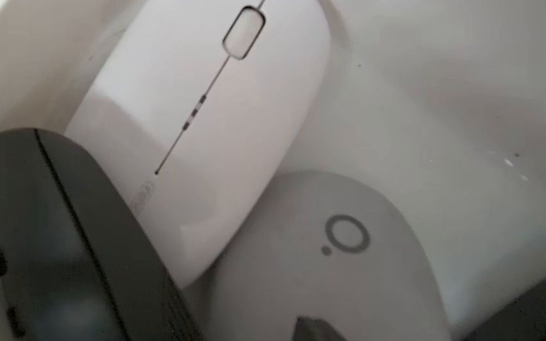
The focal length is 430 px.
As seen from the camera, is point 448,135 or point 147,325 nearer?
point 147,325

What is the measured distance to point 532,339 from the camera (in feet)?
0.49

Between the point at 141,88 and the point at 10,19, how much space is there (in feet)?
0.14

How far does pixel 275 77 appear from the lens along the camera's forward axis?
0.13 meters

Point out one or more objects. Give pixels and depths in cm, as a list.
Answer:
- boxed black mouse [89,304]: 9.0 cm
- white mouse [217,88]: 12.1 cm
- grey mouse [338,250]: 13.1 cm

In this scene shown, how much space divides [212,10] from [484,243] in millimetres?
109

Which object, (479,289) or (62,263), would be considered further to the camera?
(479,289)

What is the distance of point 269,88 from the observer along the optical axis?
0.13m

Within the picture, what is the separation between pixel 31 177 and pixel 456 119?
0.13 m

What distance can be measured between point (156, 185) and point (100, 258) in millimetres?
32

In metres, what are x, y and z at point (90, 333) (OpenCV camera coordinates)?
(-0.038, 0.032, 0.090)

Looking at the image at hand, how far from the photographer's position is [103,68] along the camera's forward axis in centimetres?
11.7

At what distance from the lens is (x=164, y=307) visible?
97mm

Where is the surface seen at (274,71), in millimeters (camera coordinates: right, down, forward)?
(0, -26, 126)

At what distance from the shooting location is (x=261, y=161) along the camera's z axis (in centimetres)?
12.7

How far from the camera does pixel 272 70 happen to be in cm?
12.5

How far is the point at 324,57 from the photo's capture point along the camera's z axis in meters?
0.13

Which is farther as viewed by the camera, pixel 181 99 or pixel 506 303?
pixel 506 303
